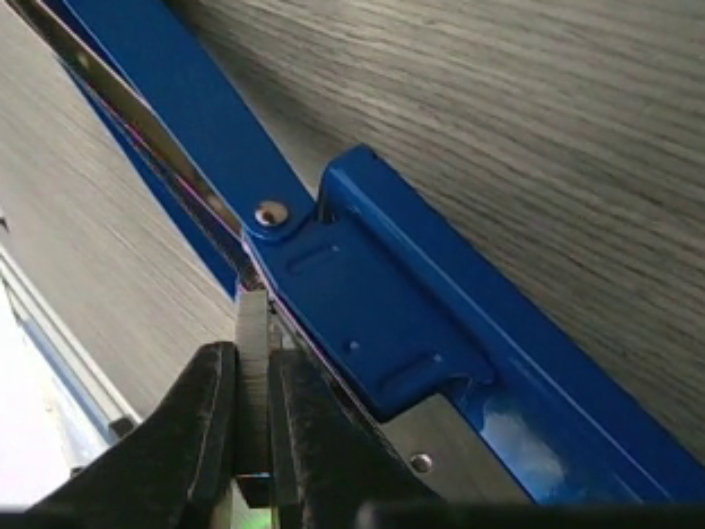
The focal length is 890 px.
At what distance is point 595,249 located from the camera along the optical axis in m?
0.128

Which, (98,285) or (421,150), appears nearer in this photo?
(421,150)

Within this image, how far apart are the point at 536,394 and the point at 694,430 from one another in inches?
0.84

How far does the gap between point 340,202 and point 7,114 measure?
29.0cm

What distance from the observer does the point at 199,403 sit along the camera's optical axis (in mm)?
113

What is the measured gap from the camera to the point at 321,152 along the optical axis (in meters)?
0.178

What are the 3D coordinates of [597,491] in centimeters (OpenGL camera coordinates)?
(3.4, -3.2, -12.8)

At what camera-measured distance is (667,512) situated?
3.6 centimetres

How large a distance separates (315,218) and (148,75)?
0.051m

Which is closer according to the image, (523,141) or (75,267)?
(523,141)

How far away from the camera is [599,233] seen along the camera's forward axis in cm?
12.6

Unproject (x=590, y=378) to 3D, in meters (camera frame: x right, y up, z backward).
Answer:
(0.035, -0.017, -0.133)

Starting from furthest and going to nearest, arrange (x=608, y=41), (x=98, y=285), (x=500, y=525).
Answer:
(x=98, y=285), (x=608, y=41), (x=500, y=525)

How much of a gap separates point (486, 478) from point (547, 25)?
66 millimetres

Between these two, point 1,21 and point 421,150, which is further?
point 1,21

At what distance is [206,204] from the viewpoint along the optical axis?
0.167 meters

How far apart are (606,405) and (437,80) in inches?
2.16

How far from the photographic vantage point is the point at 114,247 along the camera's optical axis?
0.336 metres

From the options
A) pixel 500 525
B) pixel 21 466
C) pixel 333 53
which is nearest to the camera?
pixel 500 525

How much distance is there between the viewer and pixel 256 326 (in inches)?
5.69

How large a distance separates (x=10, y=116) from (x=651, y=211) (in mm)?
342

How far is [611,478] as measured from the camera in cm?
12.7

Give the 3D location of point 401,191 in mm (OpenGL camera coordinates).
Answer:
(8, 13, -155)
